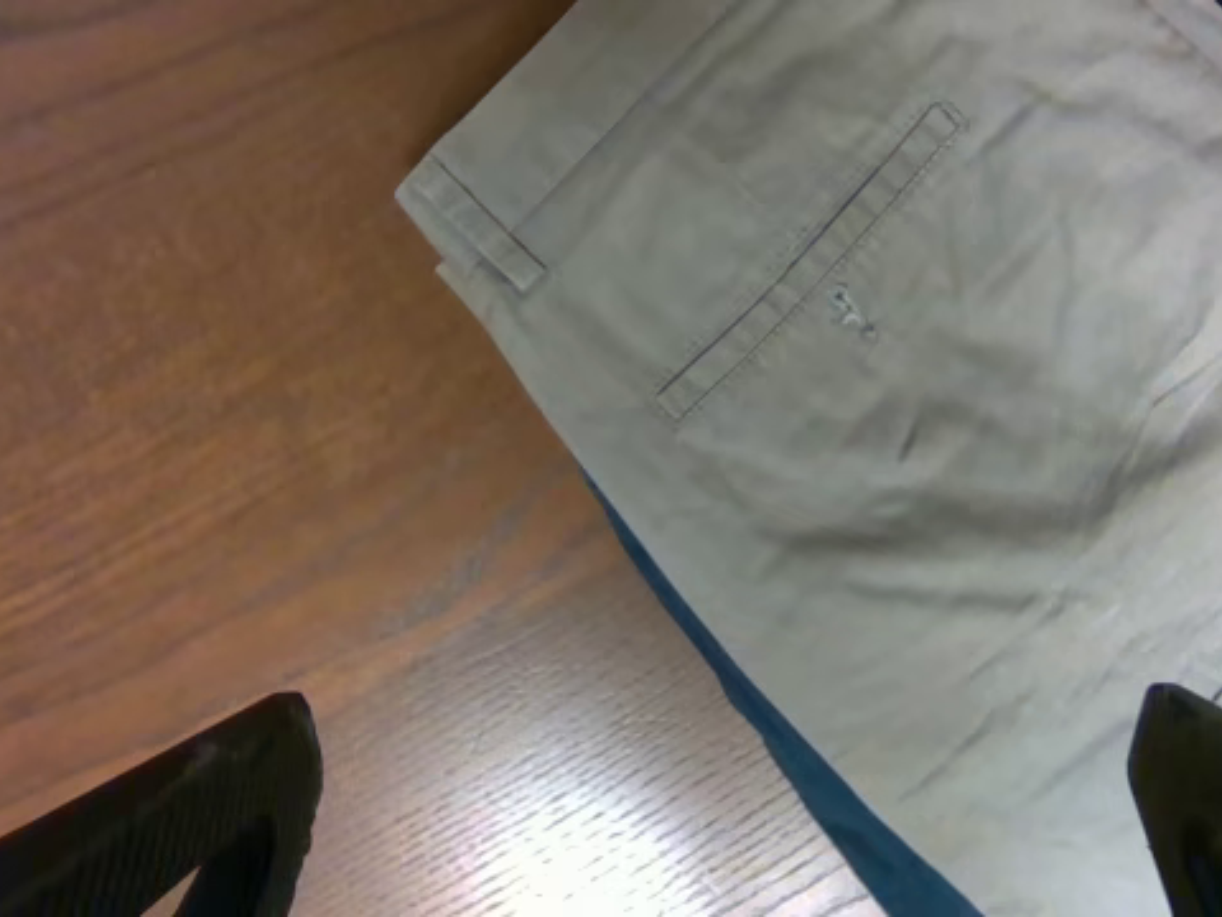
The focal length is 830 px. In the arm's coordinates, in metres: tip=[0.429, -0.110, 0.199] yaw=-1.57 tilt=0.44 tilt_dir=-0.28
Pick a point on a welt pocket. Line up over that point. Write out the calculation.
Welt pocket: pixel (864, 207)
Spot straight below the gripper: (648, 555)
Error right in the picture ≈ 0.070 m
Error up in the picture ≈ 0.116 m
Picture right, in the arm's axes = (cos(yaw), sin(yaw)) = (cos(-1.57), sin(-1.57)) = (0.001, -1.000)
Picture up, in the arm's axes = (-sin(yaw), cos(yaw)) = (1.000, 0.001)
Move = error right × picture right + error up × picture up = 0.070 × (0.001, -1.000) + 0.116 × (1.000, 0.001) = (0.116, -0.070) m
Goal = tip + move = (0.429, -0.110) + (0.116, -0.070) = (0.545, -0.180) m
Distance to move = √(0.116² + (-0.070)²) = 0.135 m
Already lined up (within 0.02 m)? 0.135 ≥ 0.02, so no
